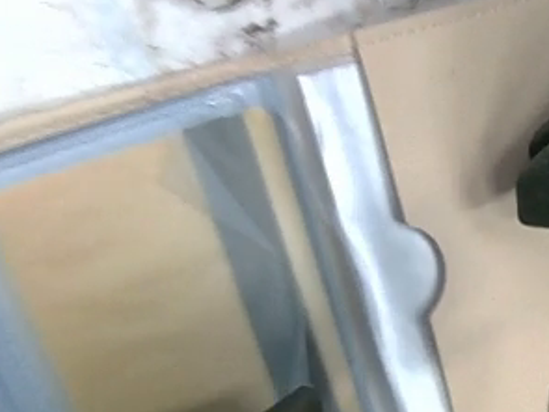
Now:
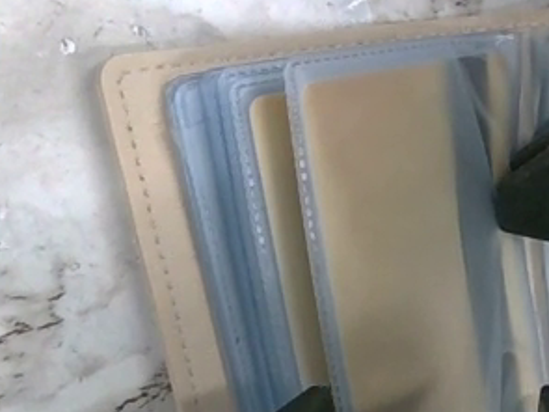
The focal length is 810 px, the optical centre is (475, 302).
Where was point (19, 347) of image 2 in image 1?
out of view
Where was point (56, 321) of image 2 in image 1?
out of view
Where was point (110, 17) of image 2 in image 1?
out of view
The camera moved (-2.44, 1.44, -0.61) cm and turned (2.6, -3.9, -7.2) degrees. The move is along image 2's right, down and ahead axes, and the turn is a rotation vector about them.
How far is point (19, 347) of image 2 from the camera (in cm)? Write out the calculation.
Same point in image 1: out of view, so can't triangulate
Depth ≈ 14.9 cm
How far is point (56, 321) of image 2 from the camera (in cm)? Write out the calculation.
Same point in image 1: out of view, so can't triangulate
Depth ≈ 15.1 cm
